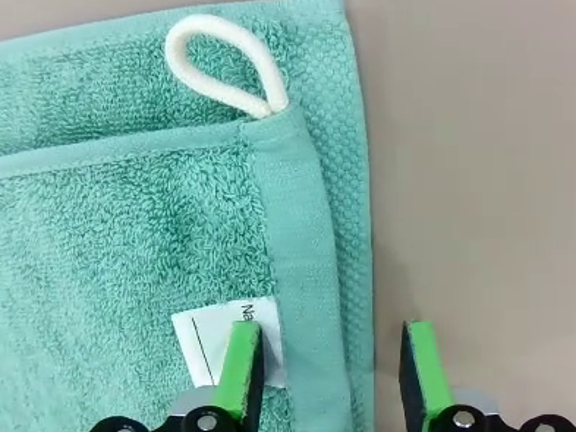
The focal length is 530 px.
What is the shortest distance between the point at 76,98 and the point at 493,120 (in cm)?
12.3

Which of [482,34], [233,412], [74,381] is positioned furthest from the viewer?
[74,381]

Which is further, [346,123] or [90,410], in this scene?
[90,410]

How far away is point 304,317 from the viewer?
147 millimetres

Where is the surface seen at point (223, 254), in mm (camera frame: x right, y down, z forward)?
(-19, 11, 154)

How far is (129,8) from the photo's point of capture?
14.4cm

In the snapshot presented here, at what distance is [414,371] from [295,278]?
4.2 cm

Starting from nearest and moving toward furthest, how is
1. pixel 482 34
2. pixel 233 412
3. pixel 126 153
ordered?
pixel 233 412 < pixel 482 34 < pixel 126 153

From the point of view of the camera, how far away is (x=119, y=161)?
0.154 metres

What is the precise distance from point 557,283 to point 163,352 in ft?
0.411

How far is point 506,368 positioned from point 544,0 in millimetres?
112

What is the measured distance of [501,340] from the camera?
0.496ft

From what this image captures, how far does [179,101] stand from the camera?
14.7cm

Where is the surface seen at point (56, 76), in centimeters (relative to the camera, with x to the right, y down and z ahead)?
(-7.3, -4.3, 15.1)

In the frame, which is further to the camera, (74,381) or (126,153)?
(74,381)

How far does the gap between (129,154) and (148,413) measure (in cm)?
8.9

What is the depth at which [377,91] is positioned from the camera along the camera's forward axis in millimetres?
140

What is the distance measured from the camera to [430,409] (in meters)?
0.104

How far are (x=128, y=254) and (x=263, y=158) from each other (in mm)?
55

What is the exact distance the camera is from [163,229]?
0.156 m

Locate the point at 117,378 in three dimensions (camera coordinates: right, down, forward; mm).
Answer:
(-59, 56, 171)

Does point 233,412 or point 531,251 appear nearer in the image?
point 233,412

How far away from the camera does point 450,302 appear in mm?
151
